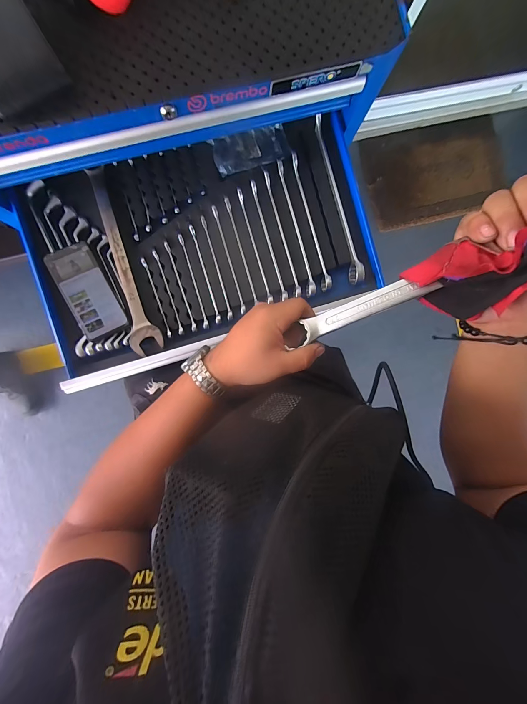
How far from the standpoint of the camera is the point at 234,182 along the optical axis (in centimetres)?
51.2

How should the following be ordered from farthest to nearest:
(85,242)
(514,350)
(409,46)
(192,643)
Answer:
(409,46) > (85,242) > (514,350) > (192,643)

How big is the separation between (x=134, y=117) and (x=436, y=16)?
5.071ft

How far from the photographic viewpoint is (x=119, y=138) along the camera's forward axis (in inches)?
15.44

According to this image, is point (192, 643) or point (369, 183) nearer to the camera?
point (192, 643)

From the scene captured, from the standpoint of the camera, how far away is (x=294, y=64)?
0.37m

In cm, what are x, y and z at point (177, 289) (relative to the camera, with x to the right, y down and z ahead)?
(-15.7, -11.3, 51.6)

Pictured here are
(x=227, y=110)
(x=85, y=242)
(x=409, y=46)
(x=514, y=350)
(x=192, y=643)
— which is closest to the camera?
(x=192, y=643)

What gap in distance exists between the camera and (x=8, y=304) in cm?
127.0

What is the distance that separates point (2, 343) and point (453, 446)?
169.6 cm

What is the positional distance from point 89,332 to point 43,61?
0.34 meters

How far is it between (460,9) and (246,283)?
1.57 meters

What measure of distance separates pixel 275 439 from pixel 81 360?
1.429 ft

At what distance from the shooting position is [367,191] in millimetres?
1373

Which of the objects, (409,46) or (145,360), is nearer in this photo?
(145,360)

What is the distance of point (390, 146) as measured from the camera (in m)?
1.35

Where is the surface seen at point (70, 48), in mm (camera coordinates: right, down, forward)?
(-227, -355, 333)

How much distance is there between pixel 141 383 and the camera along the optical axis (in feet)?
1.75

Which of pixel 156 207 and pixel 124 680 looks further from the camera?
pixel 156 207

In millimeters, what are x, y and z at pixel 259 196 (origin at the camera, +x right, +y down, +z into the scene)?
(-8, -284, 519)

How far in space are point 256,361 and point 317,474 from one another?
0.458 ft

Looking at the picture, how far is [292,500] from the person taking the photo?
0.524ft

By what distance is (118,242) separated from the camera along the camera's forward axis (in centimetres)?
49.2
